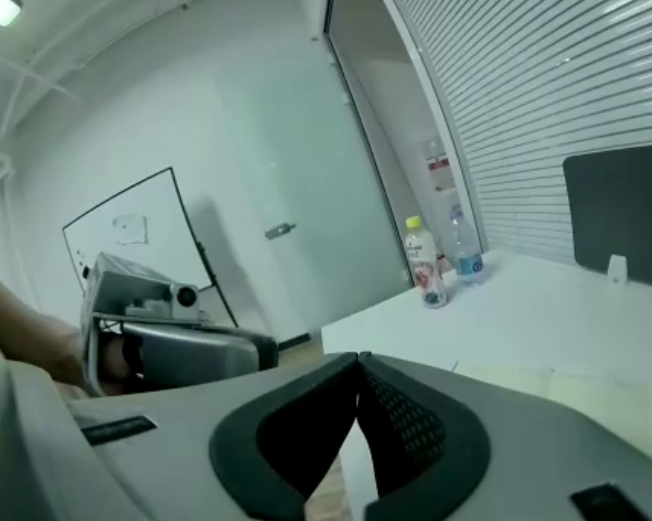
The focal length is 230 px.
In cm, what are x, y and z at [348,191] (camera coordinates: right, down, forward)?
(14.7, -47.8, 153.6)

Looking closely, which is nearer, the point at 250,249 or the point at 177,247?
the point at 177,247

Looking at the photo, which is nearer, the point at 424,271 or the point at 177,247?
the point at 424,271

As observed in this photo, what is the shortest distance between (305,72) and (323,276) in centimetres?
149.0

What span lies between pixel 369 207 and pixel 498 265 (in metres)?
1.134

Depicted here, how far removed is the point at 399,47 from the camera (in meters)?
1.488

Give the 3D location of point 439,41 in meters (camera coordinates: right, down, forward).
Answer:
(0.318, -0.650, 0.455)

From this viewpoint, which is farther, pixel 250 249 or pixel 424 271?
pixel 250 249

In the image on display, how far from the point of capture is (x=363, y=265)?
1639 millimetres

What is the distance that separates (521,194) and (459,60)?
41.9 centimetres

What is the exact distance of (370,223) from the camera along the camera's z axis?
1.586 meters

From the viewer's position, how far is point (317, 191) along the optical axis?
152.8cm

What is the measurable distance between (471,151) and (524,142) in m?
0.206

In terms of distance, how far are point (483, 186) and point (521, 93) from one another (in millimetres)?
308

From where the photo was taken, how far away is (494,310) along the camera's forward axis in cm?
38.2

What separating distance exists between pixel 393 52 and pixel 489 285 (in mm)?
2176

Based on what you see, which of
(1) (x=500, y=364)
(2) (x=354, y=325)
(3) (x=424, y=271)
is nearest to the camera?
(1) (x=500, y=364)

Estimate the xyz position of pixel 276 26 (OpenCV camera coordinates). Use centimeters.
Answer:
(-51.5, -199.7, 143.2)

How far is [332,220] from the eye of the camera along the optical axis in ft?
5.146

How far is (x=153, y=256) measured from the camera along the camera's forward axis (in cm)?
147.1

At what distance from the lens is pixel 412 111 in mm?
1633

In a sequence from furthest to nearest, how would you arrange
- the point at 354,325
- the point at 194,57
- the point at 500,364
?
the point at 194,57, the point at 354,325, the point at 500,364

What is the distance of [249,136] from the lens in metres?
1.451
